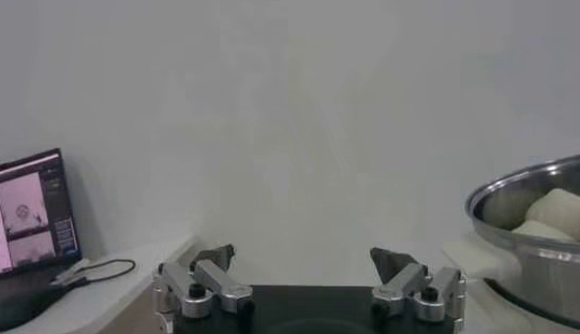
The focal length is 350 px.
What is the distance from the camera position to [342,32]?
2.262 ft

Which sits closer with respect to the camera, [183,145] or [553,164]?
[553,164]

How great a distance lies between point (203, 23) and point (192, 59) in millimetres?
78

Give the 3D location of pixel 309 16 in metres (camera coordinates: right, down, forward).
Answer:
(0.038, -0.298, 0.697)

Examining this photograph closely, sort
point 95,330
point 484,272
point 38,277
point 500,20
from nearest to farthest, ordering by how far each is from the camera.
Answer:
1. point 484,272
2. point 95,330
3. point 500,20
4. point 38,277

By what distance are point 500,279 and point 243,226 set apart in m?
0.525

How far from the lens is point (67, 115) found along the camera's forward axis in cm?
79.4

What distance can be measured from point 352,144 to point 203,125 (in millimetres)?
315

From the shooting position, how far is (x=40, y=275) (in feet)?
2.469

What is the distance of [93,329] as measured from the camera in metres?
0.444

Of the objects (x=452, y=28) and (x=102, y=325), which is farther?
(x=452, y=28)

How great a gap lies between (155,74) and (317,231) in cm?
47.9

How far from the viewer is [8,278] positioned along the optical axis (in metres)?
0.793

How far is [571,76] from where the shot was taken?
62.1cm

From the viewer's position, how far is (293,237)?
0.745 meters

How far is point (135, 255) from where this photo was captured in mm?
724

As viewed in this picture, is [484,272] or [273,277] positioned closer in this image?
[484,272]

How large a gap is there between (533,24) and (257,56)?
0.512 metres

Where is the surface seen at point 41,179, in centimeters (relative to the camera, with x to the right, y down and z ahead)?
(-55.5, 2.9, 78.0)

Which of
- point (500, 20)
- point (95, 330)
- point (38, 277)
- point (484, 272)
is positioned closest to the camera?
point (484, 272)

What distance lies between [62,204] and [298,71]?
59.2 cm

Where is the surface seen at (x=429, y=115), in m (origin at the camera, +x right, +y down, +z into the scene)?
(0.269, -0.099, 0.678)

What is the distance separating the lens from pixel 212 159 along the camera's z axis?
0.753 metres
